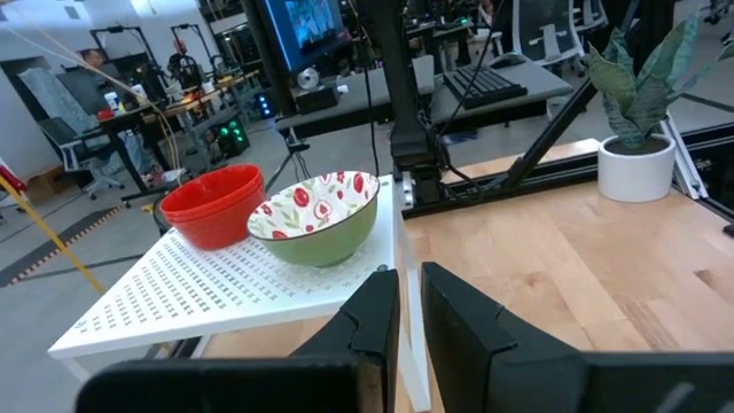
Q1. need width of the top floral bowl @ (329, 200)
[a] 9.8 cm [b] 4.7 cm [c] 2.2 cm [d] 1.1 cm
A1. a

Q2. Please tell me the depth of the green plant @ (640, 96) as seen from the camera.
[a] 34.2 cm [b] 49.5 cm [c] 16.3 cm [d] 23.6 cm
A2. b

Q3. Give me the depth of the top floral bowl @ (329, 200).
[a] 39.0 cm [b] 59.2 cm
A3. a

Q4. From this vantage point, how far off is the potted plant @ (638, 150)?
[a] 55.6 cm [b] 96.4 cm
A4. a

